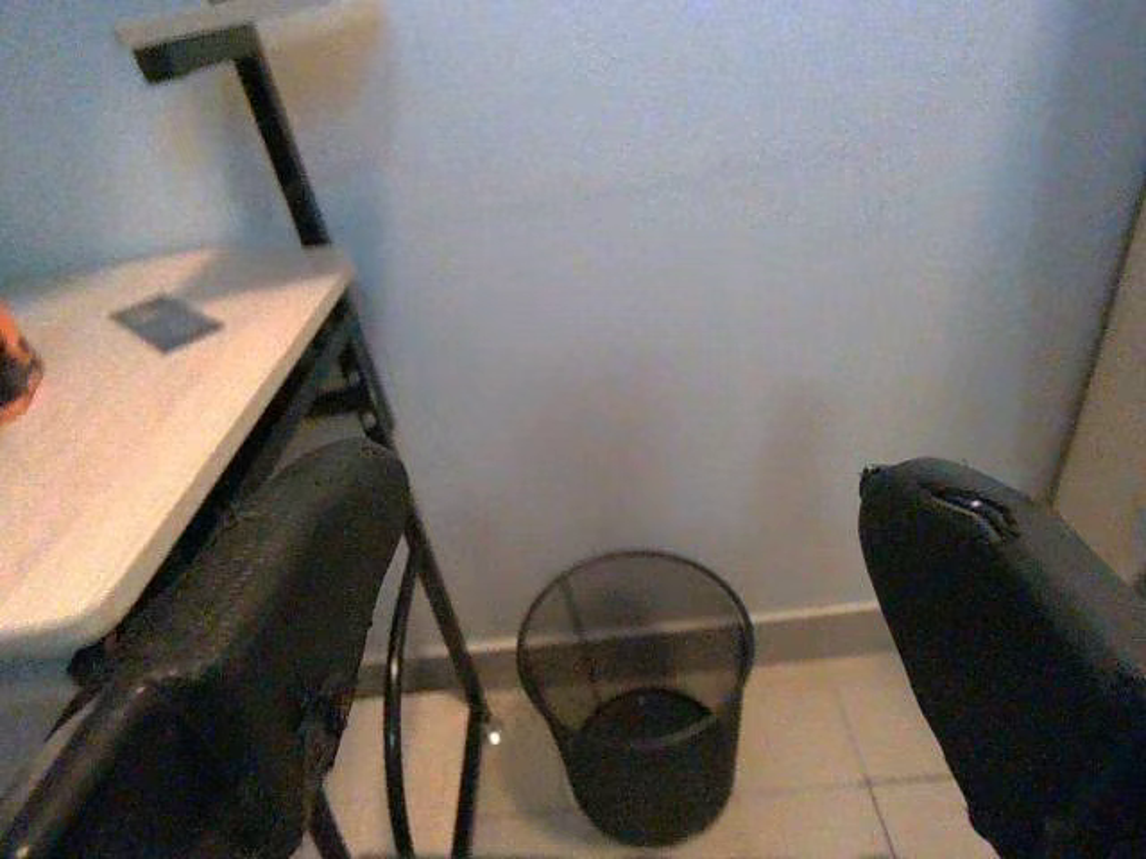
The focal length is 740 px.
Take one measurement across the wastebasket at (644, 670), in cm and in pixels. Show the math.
Physical span ≈ 33.8 cm
Edge pixels: (593, 559), (714, 819)
Span in pixels = √((714 − 593)² + (819 − 559)²) = 287 px
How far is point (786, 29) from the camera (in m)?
0.613
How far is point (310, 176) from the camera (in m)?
0.656
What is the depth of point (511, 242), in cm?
70.5
